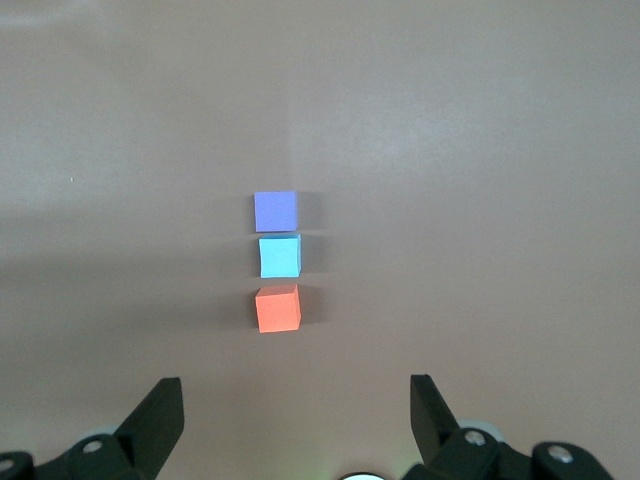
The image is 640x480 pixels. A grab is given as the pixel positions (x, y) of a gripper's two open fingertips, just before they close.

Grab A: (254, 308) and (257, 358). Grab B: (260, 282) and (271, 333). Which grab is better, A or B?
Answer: B

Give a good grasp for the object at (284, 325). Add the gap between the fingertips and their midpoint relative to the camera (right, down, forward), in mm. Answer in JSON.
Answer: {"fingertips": [[254, 309], [304, 304]], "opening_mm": 84, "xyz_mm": [-71, 109, 644]}

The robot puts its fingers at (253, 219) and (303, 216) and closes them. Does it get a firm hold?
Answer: Yes

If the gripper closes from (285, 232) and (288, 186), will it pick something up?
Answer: Yes

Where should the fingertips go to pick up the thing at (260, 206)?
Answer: [[252, 210], [303, 210]]

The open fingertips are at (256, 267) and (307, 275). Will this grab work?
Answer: Yes

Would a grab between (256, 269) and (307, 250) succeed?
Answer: Yes

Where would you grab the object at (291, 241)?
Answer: [[257, 254], [305, 252]]

